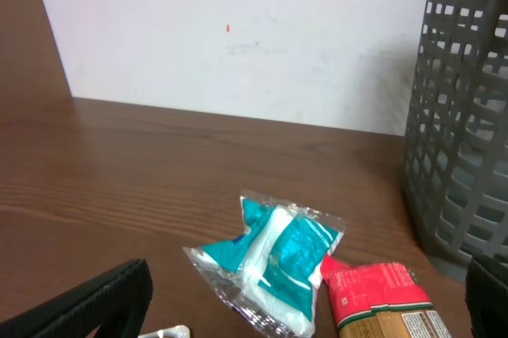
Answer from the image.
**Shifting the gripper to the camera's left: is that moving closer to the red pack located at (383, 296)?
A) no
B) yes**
A) no

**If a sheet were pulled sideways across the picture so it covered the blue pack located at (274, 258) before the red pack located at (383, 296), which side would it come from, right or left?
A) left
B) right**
A) left

